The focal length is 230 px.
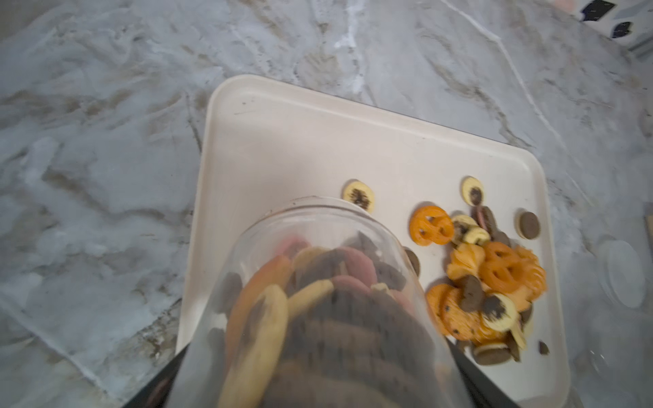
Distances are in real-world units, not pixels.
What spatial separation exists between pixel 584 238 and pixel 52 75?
0.588 m

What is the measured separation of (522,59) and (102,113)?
19.73 inches

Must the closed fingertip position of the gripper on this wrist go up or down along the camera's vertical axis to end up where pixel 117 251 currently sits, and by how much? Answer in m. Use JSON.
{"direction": "up", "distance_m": 0.027}

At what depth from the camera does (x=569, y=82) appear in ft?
1.218

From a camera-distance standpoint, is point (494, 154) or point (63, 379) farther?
point (494, 154)

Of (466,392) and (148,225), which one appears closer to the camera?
(466,392)

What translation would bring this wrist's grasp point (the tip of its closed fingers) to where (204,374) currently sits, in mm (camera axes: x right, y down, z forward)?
(-39, 0, -20)

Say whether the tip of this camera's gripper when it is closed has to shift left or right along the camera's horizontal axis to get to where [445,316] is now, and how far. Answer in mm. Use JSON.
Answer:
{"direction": "right", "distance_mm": 109}

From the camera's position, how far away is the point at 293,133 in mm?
196

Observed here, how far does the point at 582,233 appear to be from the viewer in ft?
1.061

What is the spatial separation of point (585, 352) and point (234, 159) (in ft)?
1.519

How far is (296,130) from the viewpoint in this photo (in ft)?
0.647

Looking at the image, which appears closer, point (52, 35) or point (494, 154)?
point (52, 35)

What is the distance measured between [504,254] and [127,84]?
1.134ft

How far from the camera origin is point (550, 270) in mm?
268

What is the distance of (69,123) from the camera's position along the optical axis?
149 millimetres

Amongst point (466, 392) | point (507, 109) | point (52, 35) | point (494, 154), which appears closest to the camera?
point (466, 392)

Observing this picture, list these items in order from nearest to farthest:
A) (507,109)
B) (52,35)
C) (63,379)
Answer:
1. (63,379)
2. (52,35)
3. (507,109)

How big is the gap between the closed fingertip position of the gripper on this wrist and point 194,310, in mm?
102

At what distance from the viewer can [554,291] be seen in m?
0.267

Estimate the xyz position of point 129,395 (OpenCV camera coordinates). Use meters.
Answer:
(-0.118, 0.105, 0.139)

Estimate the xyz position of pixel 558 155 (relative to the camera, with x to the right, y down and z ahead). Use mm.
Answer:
(343, -78, 332)

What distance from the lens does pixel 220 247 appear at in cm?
16.4

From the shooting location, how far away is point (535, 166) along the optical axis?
0.290 meters

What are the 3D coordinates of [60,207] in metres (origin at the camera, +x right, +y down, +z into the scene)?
(-0.162, -0.003, 0.141)

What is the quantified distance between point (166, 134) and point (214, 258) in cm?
9.2

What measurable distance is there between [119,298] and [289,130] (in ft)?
0.529
